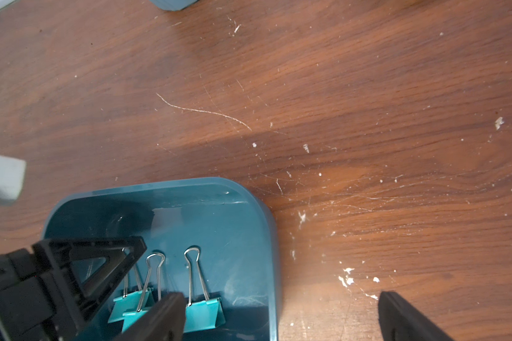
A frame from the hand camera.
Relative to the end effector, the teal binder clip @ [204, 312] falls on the left.
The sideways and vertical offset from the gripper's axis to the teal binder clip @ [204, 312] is 7.4 cm to the left and 12.4 cm down.
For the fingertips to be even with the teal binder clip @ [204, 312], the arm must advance 8.0 cm.
